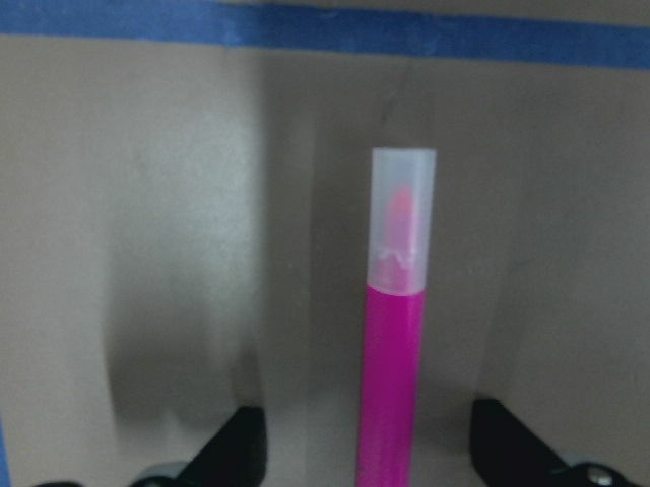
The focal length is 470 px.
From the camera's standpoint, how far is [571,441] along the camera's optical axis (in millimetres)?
151

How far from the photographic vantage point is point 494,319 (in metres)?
0.139

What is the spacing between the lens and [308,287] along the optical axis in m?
0.131

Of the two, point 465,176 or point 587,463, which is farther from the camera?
point 465,176

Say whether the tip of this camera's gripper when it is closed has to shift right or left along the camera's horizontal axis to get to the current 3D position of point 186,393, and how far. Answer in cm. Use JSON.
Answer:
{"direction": "left", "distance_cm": 5.6}

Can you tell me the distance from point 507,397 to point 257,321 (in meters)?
0.081

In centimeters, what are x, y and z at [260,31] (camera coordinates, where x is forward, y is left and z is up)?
(11.8, 1.7, 5.3)

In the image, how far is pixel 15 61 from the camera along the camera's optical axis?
11.8 cm

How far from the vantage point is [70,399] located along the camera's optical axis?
0.469ft

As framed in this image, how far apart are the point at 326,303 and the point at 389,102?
0.188 feet

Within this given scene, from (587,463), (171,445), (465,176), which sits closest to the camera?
(587,463)

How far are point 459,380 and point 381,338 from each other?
0.033 m

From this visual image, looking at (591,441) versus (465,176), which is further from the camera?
(591,441)

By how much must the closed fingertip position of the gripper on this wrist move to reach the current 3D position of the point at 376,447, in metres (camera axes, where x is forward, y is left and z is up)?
(-0.024, -0.002, -0.001)

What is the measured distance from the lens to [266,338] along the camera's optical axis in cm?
13.8

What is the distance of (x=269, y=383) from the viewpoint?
0.467ft

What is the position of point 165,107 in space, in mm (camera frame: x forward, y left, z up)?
(122, 43, 35)

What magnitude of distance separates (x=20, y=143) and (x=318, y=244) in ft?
0.272

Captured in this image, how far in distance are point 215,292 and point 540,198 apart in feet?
0.313

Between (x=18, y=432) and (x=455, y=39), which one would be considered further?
(x=18, y=432)

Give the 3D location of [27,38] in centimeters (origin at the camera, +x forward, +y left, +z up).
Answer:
(11.7, 7.6, 5.1)

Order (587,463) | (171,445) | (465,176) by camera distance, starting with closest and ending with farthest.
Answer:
(587,463), (465,176), (171,445)

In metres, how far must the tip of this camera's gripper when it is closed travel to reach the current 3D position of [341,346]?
0.038

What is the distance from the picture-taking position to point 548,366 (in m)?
0.144

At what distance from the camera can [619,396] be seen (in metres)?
0.148

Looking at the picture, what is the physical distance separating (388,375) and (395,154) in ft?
0.197
